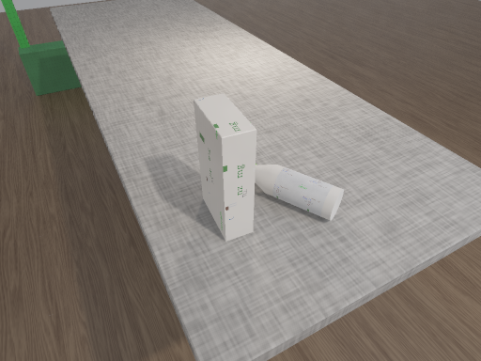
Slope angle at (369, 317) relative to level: 0 deg
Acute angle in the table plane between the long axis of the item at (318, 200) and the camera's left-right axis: 33 deg
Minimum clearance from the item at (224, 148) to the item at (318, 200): 3.0 centimeters
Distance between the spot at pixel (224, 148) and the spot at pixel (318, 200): 19.4 centimeters
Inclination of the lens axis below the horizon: 41 deg
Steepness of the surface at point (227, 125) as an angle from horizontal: 0 deg
